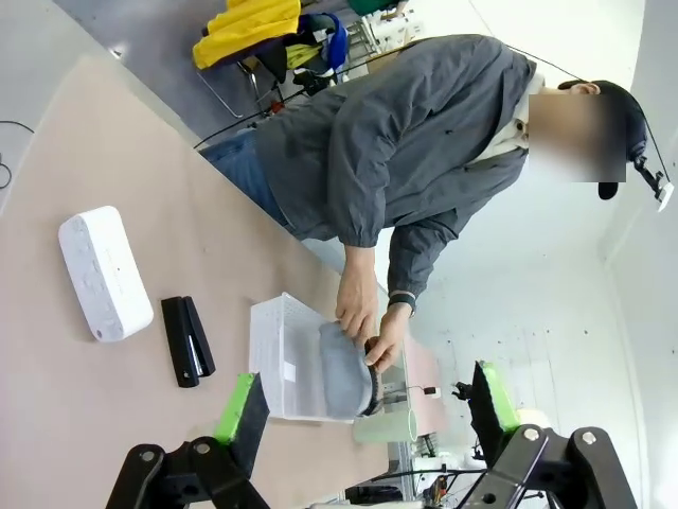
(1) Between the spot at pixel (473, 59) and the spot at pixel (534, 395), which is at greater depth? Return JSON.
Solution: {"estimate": "spot at pixel (534, 395)"}
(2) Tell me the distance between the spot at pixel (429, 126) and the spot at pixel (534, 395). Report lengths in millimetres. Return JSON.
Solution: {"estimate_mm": 3484}
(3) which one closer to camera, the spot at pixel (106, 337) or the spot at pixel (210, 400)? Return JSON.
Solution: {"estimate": "spot at pixel (106, 337)"}
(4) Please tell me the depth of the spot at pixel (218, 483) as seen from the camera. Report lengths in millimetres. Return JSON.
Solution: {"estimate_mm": 81}
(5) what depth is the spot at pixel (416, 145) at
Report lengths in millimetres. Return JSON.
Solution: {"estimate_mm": 747}
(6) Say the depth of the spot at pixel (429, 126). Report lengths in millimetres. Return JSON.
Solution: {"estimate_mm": 718}
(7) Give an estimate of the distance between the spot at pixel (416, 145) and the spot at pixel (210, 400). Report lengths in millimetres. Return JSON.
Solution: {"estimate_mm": 603}
